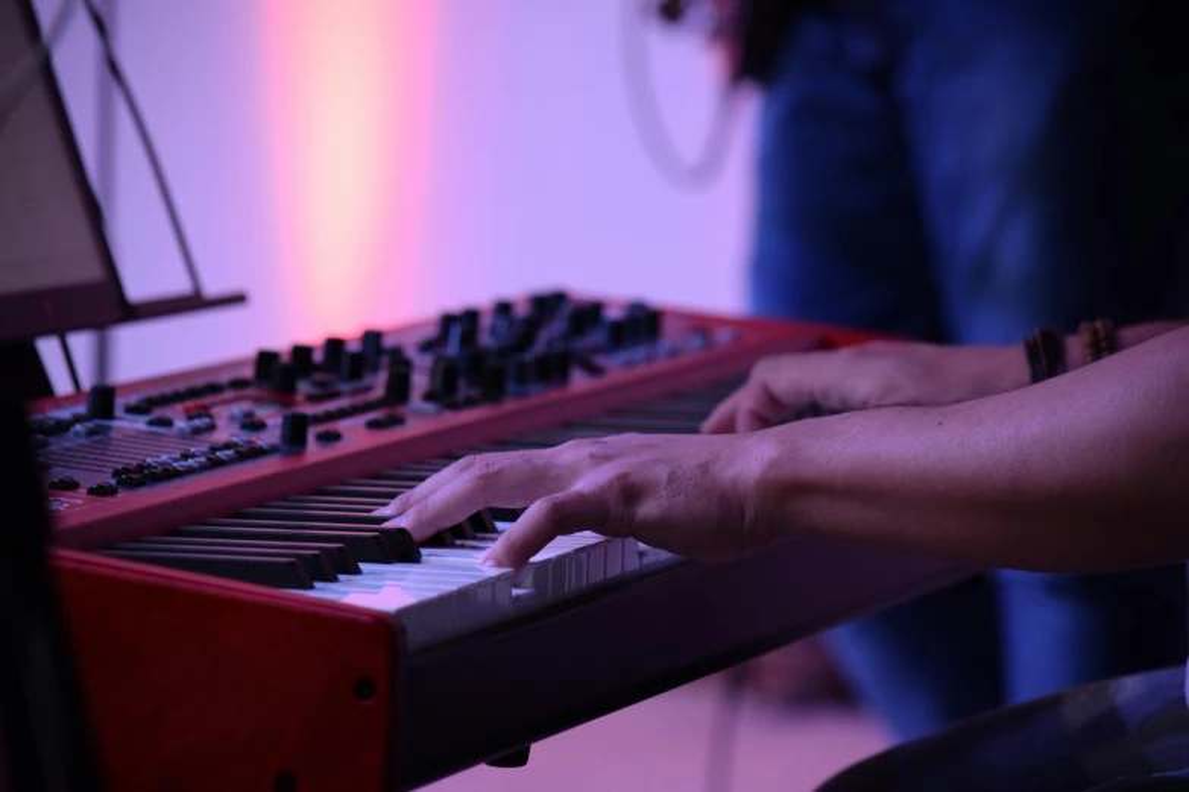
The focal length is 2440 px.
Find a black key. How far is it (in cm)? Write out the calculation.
Pixel: (324, 548)
Endpoints: (141, 539), (354, 559)
Size in pixels = √((354 - 141)² + (559 - 539)²) = 214 px
True size ≈ 8.5 cm
Distance from the camera = focal length · true size / size in pixels = 2440 · 8.5 / 214 = 96.9 cm
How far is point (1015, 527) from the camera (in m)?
0.972
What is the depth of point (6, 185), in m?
1.188
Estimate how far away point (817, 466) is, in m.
0.998
